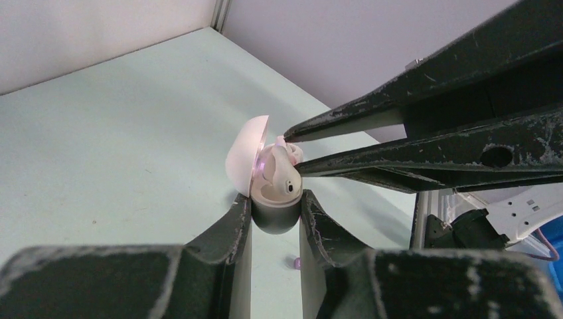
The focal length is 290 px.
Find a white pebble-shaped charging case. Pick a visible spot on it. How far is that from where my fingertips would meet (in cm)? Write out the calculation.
Where the fingertips would meet: at (280, 196), depth ≈ 14.9 cm
White pebble-shaped charging case: at (276, 207), depth ≈ 12.4 cm
Forward = object depth - fingertip depth = 12.4 - 14.9 = -2.5 cm
Right of the fingertips ≈ -0.1 cm
Down from the fingertips ≈ 0.2 cm
Distance = sqrt(forward^2 + right^2 + down^2) = sqrt((-2.5)^2 + (-0.1)^2 + 0.2^2) = 2.5 cm
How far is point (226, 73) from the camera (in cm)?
69.2
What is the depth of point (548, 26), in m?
0.092
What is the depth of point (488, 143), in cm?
10.3
